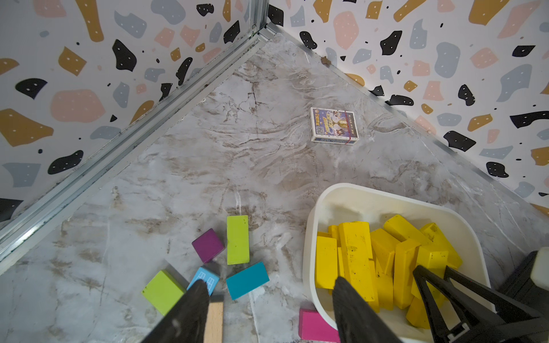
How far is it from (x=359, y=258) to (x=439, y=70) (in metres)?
0.355

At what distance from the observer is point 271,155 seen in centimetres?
32.3

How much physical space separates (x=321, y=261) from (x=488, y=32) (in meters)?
0.402

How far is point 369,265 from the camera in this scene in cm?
24.5

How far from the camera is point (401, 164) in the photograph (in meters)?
0.366

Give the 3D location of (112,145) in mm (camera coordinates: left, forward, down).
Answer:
(266, 322, -52)

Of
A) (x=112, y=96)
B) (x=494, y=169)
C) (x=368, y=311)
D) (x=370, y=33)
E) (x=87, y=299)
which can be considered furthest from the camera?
(x=494, y=169)

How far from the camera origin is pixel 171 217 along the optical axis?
267mm

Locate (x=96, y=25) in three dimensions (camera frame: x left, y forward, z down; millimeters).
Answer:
(210, 232, -173)

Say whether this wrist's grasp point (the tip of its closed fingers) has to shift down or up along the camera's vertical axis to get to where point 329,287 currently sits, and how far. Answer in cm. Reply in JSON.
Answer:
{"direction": "down", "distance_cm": 7.7}

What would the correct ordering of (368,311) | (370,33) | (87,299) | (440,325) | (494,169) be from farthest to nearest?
(494,169) > (370,33) > (87,299) > (440,325) > (368,311)

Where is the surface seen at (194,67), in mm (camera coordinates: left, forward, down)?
(157, 390, -212)

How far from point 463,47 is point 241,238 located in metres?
0.450

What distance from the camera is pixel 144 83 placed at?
0.322 meters

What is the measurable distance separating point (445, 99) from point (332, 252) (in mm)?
371

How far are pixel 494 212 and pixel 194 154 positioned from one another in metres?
0.564

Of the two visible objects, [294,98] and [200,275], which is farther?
[294,98]

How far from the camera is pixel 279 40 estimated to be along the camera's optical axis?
418mm

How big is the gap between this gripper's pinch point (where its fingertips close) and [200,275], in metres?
0.173

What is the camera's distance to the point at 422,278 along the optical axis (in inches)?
8.84

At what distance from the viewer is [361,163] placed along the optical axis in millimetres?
350

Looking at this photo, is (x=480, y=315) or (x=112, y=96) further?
(x=112, y=96)

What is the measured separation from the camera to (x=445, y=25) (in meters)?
0.306

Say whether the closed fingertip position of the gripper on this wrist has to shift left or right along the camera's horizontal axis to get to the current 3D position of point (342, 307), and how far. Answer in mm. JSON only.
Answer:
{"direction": "right", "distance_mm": 29}

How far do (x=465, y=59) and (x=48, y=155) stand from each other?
0.650 meters

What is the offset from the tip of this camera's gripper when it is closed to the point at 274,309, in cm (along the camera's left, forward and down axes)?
(-0.4, 15.7, 11.0)
